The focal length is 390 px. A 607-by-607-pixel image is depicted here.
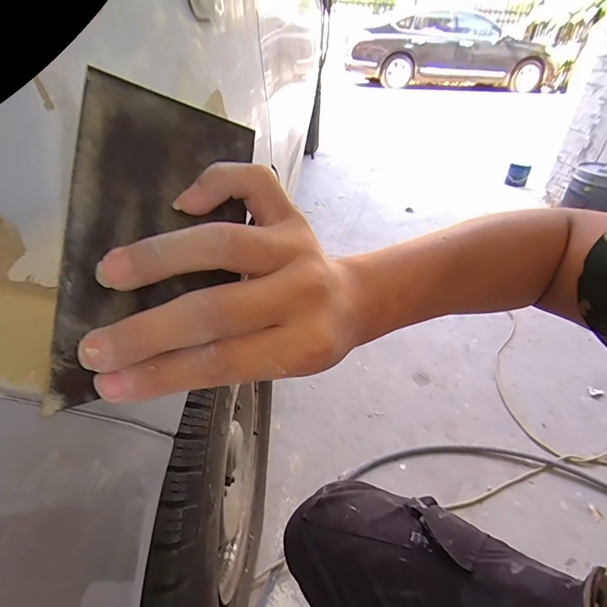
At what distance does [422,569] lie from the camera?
1.530 feet

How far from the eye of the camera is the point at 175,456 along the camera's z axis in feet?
1.132

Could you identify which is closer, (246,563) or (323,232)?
(246,563)

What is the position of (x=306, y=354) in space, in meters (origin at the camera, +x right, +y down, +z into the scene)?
(0.001, 0.022, 0.168)

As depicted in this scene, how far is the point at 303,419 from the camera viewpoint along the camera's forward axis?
1046 millimetres

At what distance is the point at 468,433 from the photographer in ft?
3.355

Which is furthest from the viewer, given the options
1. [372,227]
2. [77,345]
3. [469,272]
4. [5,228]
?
[372,227]

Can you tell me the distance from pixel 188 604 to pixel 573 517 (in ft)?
2.934

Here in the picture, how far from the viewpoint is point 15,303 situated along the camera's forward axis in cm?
13.7

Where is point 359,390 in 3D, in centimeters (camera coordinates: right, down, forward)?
(16.1, 24.9, 112.5)

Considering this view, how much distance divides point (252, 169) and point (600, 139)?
273.2cm

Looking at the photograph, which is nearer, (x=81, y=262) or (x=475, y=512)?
(x=81, y=262)

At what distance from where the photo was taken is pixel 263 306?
15.9cm

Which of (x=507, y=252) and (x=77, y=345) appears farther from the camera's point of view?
(x=507, y=252)

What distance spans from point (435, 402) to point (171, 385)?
1.069 metres

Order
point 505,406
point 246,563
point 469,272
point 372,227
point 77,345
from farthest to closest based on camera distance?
1. point 372,227
2. point 505,406
3. point 246,563
4. point 469,272
5. point 77,345

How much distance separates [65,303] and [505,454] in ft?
3.554

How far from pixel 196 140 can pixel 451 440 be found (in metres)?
1.027

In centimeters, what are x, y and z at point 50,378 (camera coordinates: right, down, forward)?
(-9.5, 2.8, 14.7)

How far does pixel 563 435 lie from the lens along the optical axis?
1046 millimetres

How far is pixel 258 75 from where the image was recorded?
464 mm

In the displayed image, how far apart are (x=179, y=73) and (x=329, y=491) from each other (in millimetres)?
557

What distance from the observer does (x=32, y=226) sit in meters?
0.142
